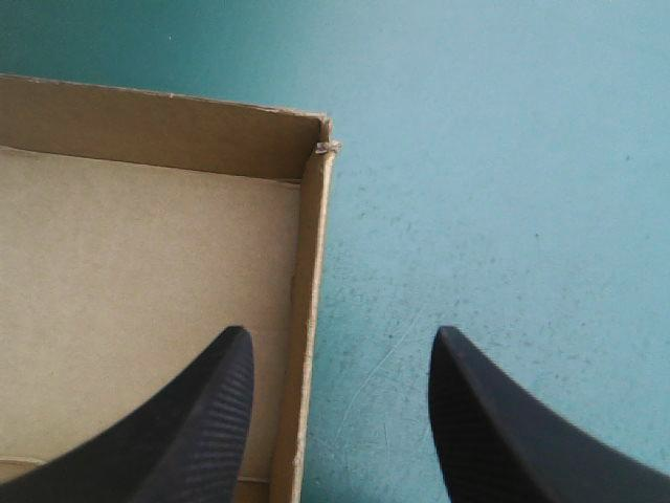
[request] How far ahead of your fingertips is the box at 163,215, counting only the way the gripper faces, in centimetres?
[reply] Approximately 19.3 centimetres
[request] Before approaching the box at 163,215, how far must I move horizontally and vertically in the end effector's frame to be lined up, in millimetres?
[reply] Left by 105 millimetres and down by 31 millimetres
